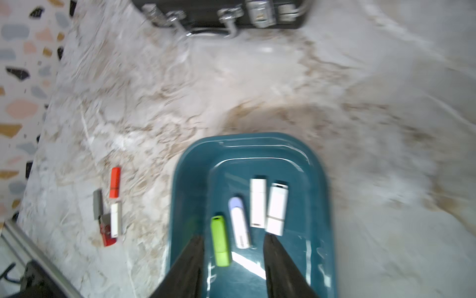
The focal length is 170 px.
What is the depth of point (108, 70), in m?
0.389
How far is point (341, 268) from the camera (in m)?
0.177
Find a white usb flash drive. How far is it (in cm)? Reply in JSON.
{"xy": [278, 191], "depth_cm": 20.2}
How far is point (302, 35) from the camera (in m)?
0.226
